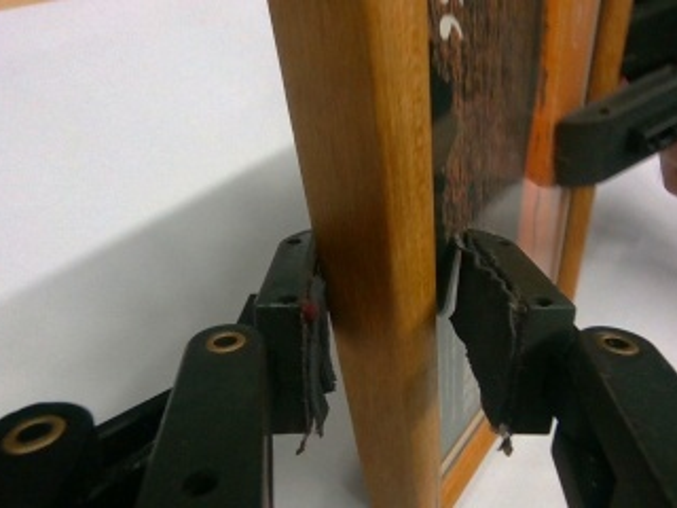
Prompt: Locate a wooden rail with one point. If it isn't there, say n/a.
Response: (369, 212)

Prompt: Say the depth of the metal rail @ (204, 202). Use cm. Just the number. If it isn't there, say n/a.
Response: n/a

